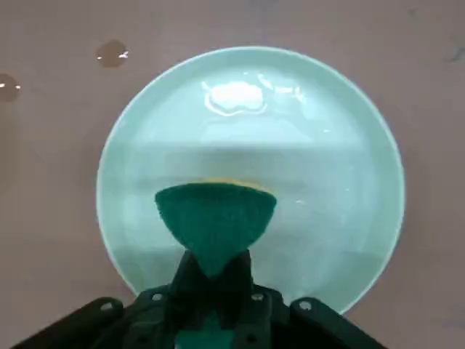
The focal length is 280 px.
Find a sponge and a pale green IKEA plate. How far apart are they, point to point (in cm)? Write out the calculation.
Sponge: pixel (216, 217), depth: about 12.7 cm
Pale green IKEA plate: pixel (267, 116), depth: about 17.4 cm
Gap in the image plane: about 6.2 cm
Depth gap = 17.4 - 12.7 = 4.7 cm
Distance = sqrt(gap in the image plane^2 + depth gap^2) = sqrt(6.2^2 + 4.7^2) = 7.8 cm
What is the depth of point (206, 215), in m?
0.127
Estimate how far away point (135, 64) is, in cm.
17.2
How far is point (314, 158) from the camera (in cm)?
17.8
